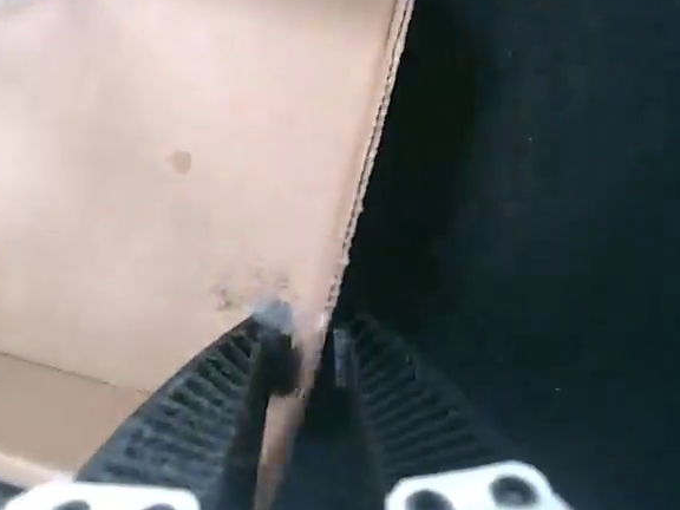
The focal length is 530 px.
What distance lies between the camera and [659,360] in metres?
0.159

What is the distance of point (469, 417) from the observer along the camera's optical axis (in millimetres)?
96

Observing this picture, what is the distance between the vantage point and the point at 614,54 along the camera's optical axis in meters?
0.162

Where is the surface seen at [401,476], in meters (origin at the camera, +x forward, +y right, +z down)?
(0.083, 0.010, 0.034)

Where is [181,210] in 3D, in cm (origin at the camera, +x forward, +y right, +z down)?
(15.8, -4.7, -1.3)

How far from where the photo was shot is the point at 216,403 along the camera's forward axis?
101mm

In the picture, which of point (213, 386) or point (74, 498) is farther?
point (213, 386)

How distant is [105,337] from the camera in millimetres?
160

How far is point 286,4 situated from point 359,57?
0.088 feet

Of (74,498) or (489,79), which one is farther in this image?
(489,79)

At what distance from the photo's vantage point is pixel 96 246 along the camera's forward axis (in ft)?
0.526

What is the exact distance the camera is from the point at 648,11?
0.162 m

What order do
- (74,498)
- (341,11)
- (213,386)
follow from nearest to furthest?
(74,498) → (213,386) → (341,11)

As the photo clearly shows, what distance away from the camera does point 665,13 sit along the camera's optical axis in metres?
0.162

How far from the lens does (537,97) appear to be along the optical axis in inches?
6.40

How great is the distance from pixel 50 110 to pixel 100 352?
0.243 feet

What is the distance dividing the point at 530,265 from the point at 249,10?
111 mm

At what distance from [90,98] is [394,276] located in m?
0.106

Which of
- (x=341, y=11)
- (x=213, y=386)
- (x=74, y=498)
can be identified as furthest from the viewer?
(x=341, y=11)

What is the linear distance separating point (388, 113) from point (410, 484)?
0.379ft

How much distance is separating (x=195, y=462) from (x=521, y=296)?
109 millimetres

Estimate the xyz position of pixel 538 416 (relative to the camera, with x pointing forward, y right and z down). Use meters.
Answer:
(0.159, 0.059, 0.048)
